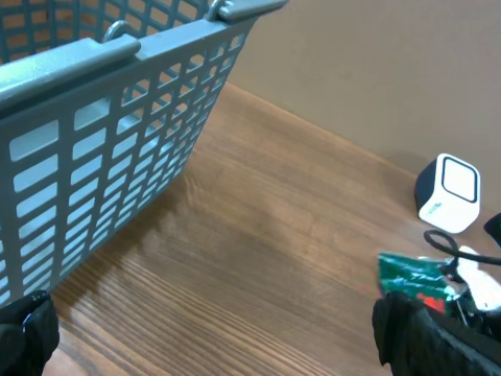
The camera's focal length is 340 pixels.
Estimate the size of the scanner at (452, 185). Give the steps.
True size ~ 14.1 cm
Edges: (434, 226), (464, 160)
Size in pixels = sqrt((464 - 434)**2 + (226 - 160)**2) = 72 px
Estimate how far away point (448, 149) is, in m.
0.684
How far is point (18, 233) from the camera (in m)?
0.197
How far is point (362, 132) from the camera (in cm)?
72.4
